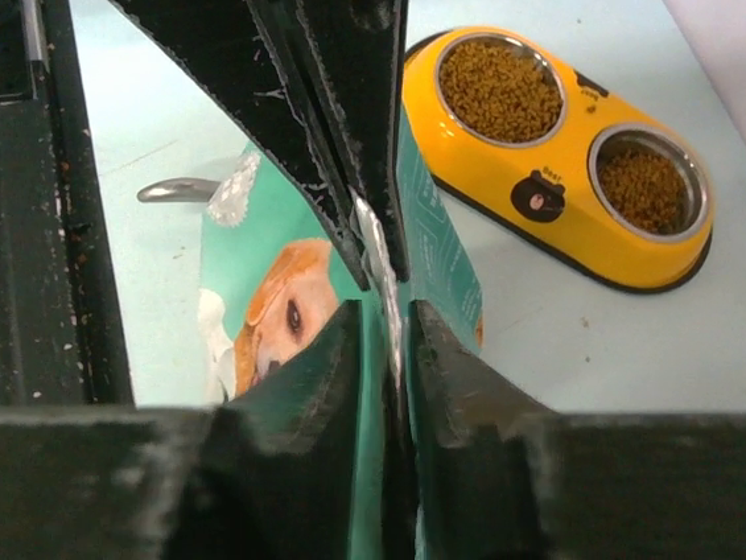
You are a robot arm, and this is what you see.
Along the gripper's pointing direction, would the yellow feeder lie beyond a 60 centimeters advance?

no

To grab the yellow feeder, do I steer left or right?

right

